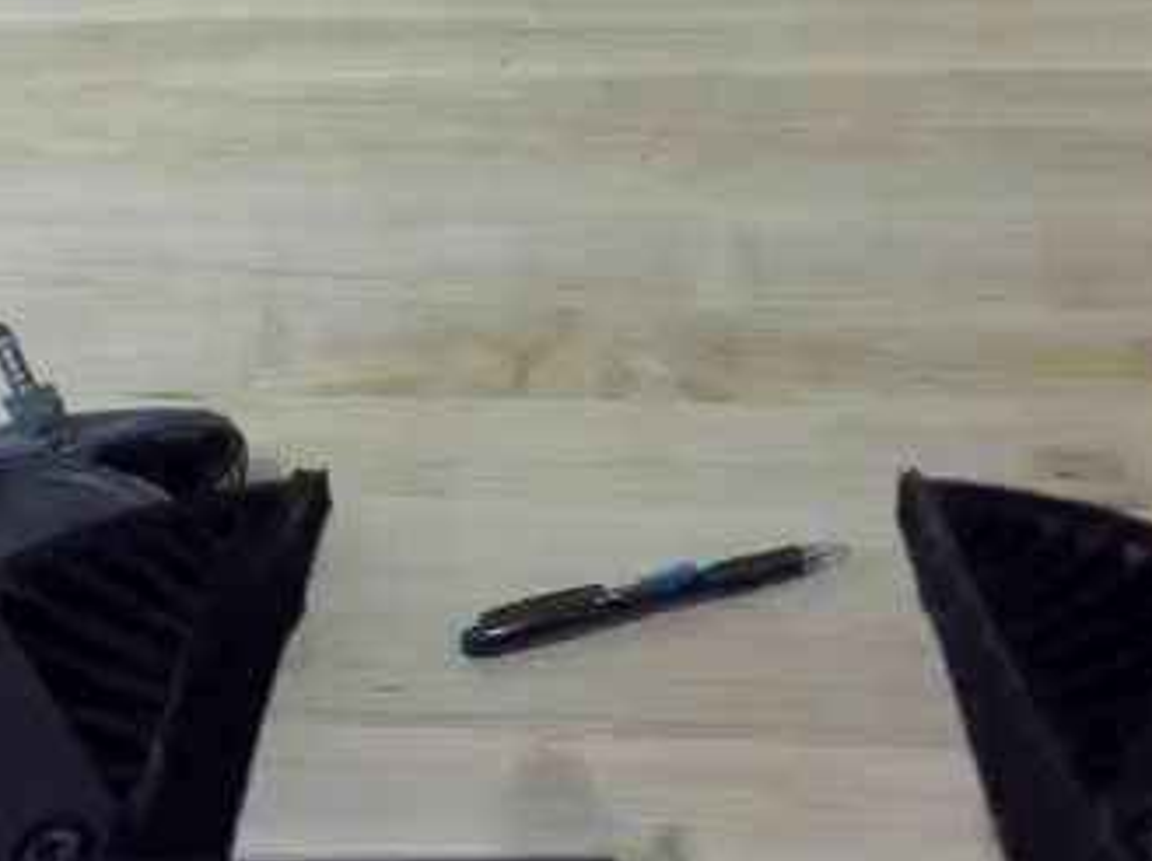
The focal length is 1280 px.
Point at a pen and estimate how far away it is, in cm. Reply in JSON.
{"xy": [579, 610], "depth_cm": 46.7}
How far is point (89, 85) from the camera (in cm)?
64.9
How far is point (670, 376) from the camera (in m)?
0.525
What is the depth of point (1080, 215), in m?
0.551
